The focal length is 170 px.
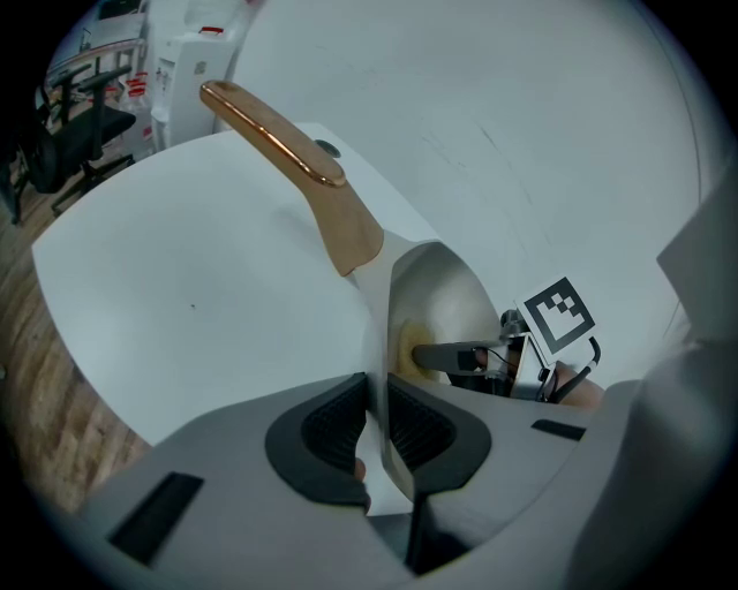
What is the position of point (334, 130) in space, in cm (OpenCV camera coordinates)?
(-13.2, -60.6, 50.9)

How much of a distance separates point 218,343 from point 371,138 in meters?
0.72

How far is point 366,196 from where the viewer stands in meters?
0.32

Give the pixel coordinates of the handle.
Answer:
(290, 144)

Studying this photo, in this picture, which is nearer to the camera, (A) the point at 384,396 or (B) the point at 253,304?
(A) the point at 384,396

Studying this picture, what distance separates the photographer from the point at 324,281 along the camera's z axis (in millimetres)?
194

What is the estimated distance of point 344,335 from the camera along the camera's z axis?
0.601 feet

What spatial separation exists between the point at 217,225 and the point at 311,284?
119mm

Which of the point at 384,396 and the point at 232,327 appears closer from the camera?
the point at 384,396

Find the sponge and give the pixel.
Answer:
(407,342)

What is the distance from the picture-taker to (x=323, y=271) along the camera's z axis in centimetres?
19.8

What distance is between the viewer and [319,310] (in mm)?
177

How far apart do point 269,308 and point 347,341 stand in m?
0.09

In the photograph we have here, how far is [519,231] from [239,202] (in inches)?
34.06

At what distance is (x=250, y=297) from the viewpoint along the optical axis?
0.14m

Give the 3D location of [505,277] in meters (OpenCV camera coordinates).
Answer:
(0.652, -0.071, 0.716)

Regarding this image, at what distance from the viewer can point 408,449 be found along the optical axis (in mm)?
75

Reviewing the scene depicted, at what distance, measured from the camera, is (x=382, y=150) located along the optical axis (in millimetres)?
527

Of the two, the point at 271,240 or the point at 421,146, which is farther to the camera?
the point at 421,146
